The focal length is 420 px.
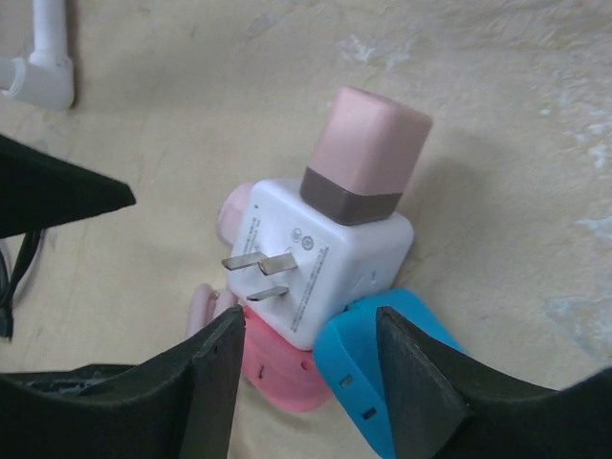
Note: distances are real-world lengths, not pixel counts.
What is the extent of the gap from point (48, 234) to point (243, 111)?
0.827 ft

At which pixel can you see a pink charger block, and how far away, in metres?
(366,153), 0.142 metres

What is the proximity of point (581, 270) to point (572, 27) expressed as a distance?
4.01 inches

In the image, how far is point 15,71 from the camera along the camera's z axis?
340 millimetres

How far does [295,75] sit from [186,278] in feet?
0.498

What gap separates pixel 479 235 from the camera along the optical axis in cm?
18.5

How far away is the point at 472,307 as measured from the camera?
0.184 meters

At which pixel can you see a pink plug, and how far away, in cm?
(280, 373), 16.2 cm

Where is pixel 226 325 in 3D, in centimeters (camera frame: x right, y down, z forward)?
(-2.2, 2.7, 11.5)

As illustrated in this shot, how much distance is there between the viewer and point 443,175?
196 millimetres

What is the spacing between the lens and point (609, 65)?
0.535 ft

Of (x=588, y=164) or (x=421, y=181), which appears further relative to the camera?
(x=421, y=181)

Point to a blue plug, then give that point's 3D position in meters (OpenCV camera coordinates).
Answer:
[371,373], at (0.021, 0.047, 0.135)

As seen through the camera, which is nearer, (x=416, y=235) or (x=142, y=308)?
(x=416, y=235)

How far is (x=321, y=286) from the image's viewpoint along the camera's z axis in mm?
153

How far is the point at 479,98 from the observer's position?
0.190 m

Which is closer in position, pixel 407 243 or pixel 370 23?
pixel 407 243

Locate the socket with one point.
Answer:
(323, 258)

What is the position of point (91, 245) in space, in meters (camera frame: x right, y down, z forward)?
(-0.182, 0.013, 0.353)

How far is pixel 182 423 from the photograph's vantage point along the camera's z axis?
0.247ft

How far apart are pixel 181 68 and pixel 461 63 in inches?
8.01
